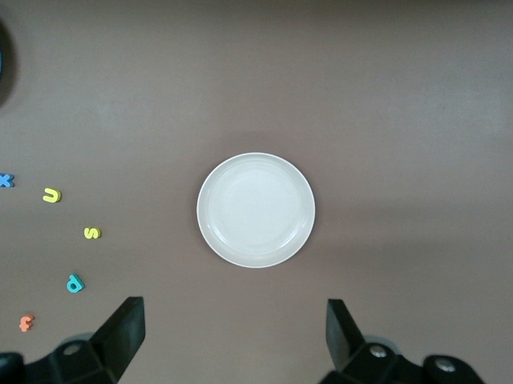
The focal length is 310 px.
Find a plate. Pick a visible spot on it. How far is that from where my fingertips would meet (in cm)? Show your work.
Where the fingertips would meet: at (238, 305), depth ≈ 16.4 cm
Plate: at (255, 210), depth ≈ 53.8 cm
Ahead = object depth - fingertip depth = 53.8 - 16.4 = 37.4 cm
Right of the fingertips ≈ 0.5 cm
Down from the fingertips ≈ -3.1 cm
Distance = √(ahead² + right² + down²) = √(37.4² + 0.5² + (-3.1)²) = 37.5 cm
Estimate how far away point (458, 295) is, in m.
0.568
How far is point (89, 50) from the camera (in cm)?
50.8
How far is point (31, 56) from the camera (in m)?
0.510
